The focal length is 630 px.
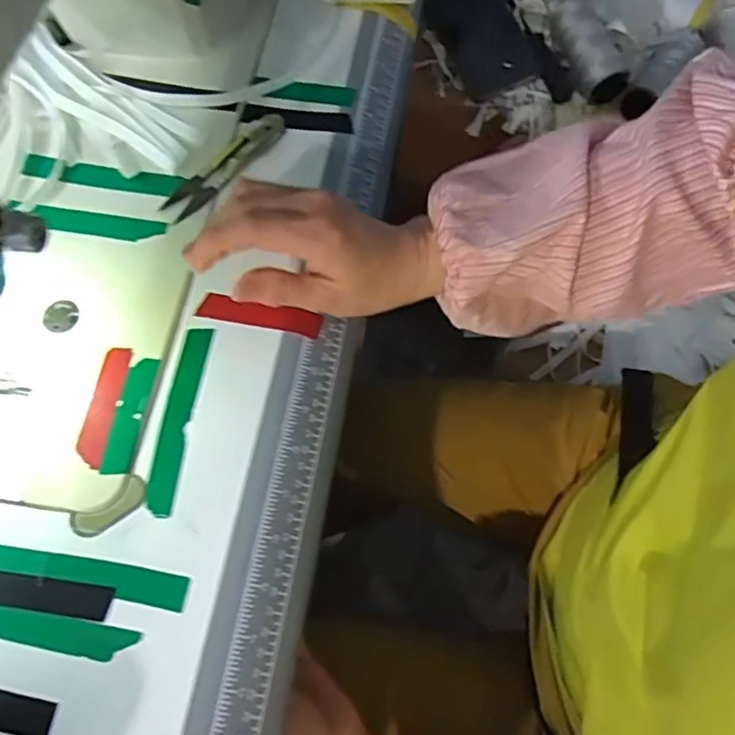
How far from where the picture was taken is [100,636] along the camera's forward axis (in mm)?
323

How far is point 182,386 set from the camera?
37.8 centimetres

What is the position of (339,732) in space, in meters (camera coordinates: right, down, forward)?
(-0.017, 0.221, 0.383)

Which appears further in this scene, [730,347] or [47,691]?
[730,347]

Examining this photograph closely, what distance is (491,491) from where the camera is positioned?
21.58 inches

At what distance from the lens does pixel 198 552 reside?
13.30 inches

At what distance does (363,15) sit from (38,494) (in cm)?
41.6

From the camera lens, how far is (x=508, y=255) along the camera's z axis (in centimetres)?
35.2

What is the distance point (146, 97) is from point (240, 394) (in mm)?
243

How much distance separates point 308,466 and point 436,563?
734mm

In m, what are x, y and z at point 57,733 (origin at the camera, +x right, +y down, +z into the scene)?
(-0.150, 0.177, 0.306)

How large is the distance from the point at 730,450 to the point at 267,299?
0.243 m

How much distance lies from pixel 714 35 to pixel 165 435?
0.704m

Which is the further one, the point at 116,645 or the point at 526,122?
the point at 526,122

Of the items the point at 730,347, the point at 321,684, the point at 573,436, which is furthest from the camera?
the point at 730,347

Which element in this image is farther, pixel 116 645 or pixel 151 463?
pixel 151 463

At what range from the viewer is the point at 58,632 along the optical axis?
1.063 feet

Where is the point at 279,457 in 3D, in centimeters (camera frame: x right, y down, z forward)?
(-5.0, 5.2, 36.1)

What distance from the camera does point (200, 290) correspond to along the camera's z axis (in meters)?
0.398

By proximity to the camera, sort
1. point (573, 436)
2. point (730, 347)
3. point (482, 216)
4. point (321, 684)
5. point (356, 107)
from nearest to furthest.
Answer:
point (482, 216) → point (321, 684) → point (356, 107) → point (573, 436) → point (730, 347)

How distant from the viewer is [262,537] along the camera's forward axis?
1.132ft

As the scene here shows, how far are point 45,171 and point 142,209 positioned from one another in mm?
81

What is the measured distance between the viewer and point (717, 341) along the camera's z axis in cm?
68.3
